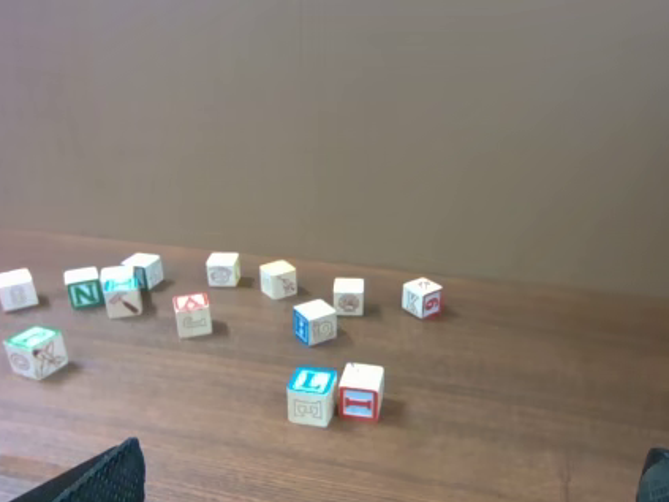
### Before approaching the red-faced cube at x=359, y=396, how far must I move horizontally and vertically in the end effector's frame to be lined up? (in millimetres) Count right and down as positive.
-25, 161

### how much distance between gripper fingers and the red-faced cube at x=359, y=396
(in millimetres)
288

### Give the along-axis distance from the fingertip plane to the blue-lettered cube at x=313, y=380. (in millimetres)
243

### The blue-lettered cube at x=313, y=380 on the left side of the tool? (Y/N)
Y

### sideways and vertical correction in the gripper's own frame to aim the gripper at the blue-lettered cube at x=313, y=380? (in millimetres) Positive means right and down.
-59, 151

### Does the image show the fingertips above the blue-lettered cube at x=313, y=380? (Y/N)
N

